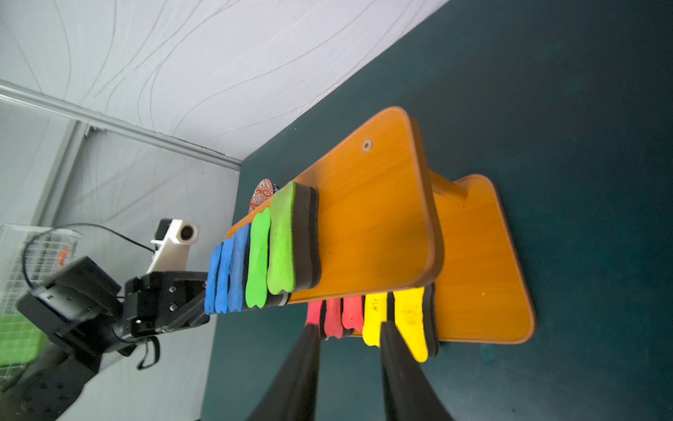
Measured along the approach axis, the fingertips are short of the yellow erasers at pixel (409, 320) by 0.09m.
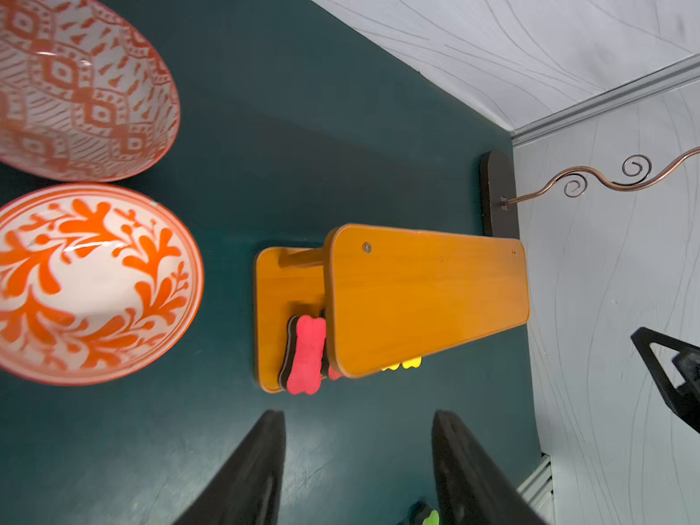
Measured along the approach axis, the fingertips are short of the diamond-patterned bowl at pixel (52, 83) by 0.18m.
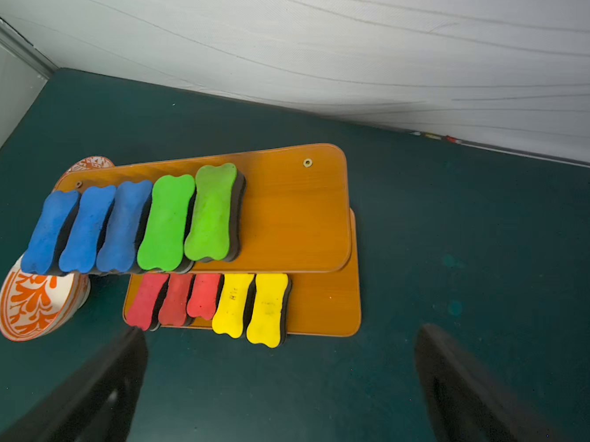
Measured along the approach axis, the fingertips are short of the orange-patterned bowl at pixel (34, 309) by 0.21m.
